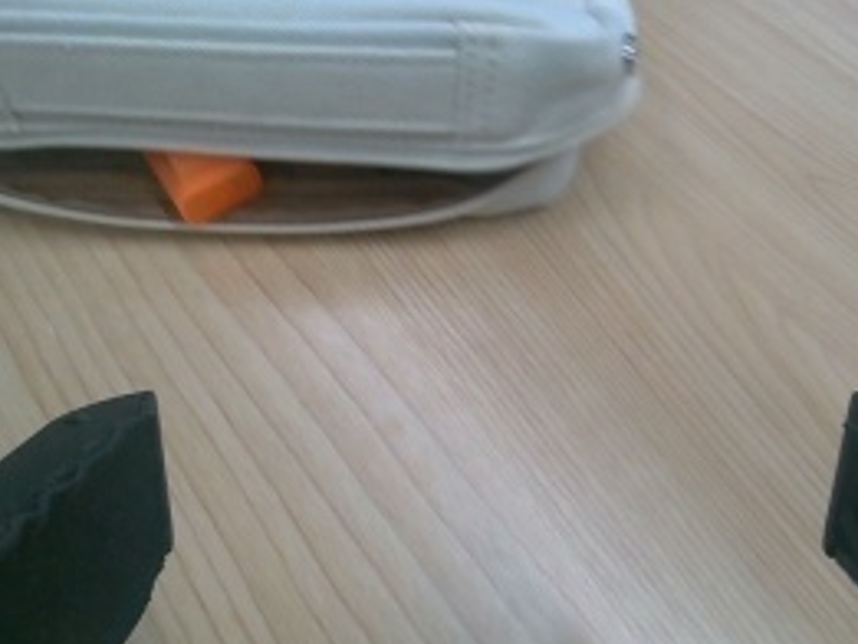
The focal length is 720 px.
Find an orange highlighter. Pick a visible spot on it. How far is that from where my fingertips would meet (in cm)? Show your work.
Where the fingertips would meet: at (489, 418), depth ≈ 11.2 cm
Orange highlighter: at (208, 185), depth ≈ 19.3 cm
Forward = object depth − fingertip depth = 19.3 − 11.2 = 8.1 cm
Right of the fingertips ≈ -7.0 cm
Down from the fingertips ≈ -5.8 cm
Total distance = √(forward² + right² + down²) = √(8.1² + (-7.0)² + (-5.8)²) = 12.2 cm
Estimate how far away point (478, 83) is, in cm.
17.5
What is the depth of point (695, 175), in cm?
22.5
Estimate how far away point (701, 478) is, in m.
0.175
